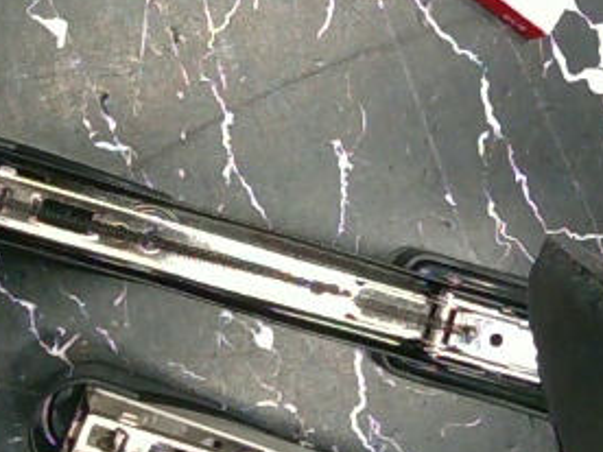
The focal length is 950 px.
Question: Quick one: depth of the spot at pixel (234, 31) (cm)? Digits only.
Answer: 26.6

Question: Give me the direct distance from the spot at pixel (300, 284) to the spot at pixel (512, 282). [cm] Digits only.
Answer: 7.2

Question: I need to know: is the spot at pixel (38, 151) over 18 cm from the camera? Write 1 for yes and 0 for no.
Answer: 1

Question: What is the true 3D distance from the spot at pixel (44, 352) to the spot at pixel (593, 20) (cm)? Digits only.
Answer: 19.2

Question: At what distance from the camera does the spot at pixel (44, 352) appear (cm)? Digits only.
Answer: 26.0

Question: Is the spot at pixel (300, 284) less than 10 cm from the camera? Write 1 for yes and 0 for no.
Answer: 0

Question: Compute the norm of the vector from the spot at pixel (282, 108) to the spot at pixel (38, 151). [cm] Digits only.
Answer: 7.3

Question: Find out if the spot at pixel (593, 20) is farther than 60 cm from the camera
Write 1 for yes and 0 for no.
Answer: 0

